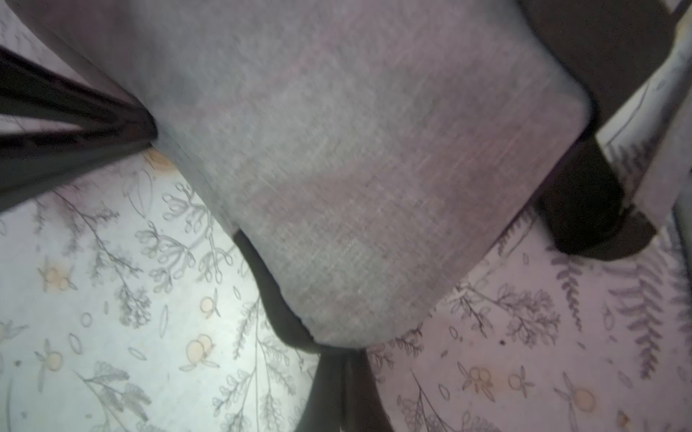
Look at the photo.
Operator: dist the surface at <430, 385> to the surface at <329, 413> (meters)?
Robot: Approximately 0.066 m.
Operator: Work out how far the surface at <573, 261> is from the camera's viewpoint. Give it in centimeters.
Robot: 11.1 cm.
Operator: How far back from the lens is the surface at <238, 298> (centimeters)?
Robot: Depth: 11.8 cm.
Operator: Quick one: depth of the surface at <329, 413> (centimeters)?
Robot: The surface at <329, 413> sits about 6.2 cm away.
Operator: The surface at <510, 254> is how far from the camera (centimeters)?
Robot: It's roughly 11.4 cm from the lens.
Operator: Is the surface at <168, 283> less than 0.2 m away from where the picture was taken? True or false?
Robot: True
